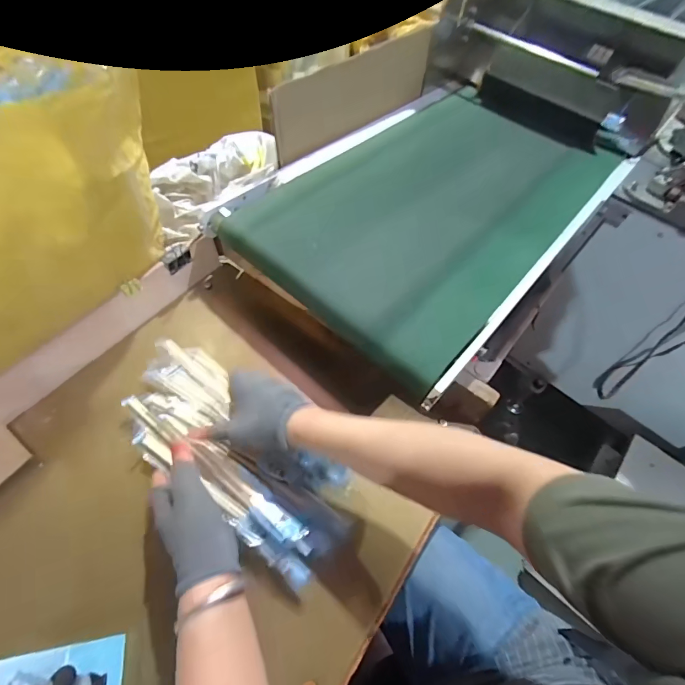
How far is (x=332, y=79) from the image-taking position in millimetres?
579

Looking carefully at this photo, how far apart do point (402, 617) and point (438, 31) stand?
37.77 inches

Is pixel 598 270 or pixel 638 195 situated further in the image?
pixel 598 270

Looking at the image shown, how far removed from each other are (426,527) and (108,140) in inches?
21.78

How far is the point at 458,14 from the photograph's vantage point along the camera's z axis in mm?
707

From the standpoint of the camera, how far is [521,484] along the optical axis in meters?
0.285

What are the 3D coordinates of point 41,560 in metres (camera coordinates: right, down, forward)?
(-0.323, 0.234, 0.395)

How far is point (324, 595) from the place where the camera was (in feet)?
1.329

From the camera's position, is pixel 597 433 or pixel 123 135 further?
pixel 597 433

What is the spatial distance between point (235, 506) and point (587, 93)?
2.994 feet

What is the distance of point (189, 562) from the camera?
30.9cm

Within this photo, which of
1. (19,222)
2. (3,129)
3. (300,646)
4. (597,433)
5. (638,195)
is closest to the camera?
(3,129)

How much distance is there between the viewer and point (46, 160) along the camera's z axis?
324 mm

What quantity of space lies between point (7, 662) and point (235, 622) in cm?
24.3

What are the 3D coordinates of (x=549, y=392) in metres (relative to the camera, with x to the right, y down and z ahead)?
(0.581, 0.140, 1.036)

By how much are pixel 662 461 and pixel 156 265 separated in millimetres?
1029

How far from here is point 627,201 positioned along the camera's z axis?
65.4 cm

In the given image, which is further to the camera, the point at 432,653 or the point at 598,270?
the point at 598,270

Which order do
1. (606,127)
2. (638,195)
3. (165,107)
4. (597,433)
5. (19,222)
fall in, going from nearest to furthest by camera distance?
(19,222) < (638,195) < (606,127) < (597,433) < (165,107)

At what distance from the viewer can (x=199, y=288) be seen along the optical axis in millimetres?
605

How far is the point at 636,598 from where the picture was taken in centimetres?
18.8

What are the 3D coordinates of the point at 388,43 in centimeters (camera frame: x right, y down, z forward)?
(7.9, -51.2, 63.2)

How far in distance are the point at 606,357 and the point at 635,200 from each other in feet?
1.183
